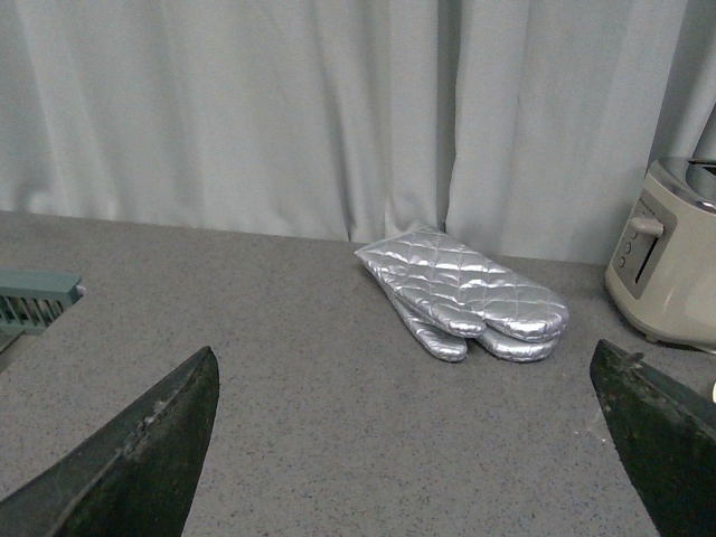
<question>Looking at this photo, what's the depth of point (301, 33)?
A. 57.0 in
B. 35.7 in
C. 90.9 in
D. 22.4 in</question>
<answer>D</answer>
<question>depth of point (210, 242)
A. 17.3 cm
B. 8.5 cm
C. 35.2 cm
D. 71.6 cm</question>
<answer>D</answer>
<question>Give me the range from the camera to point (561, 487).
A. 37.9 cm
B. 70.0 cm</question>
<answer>A</answer>
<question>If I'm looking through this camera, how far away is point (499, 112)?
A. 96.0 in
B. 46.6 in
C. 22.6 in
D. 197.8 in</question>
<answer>C</answer>
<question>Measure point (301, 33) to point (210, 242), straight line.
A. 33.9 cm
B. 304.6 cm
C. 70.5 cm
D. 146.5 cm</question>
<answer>A</answer>
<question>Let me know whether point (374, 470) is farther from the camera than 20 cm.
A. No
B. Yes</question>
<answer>B</answer>
